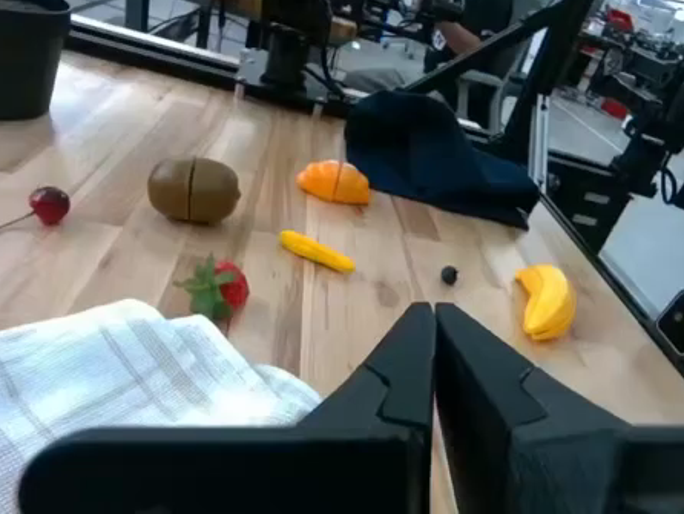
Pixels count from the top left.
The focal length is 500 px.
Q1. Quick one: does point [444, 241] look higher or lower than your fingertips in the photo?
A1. Higher.

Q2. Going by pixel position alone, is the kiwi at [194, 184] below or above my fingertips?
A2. Above.

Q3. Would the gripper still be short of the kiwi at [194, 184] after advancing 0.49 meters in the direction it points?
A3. No.

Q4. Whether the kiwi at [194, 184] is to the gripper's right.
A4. No.

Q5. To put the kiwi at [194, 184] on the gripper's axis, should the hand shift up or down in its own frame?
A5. Down.

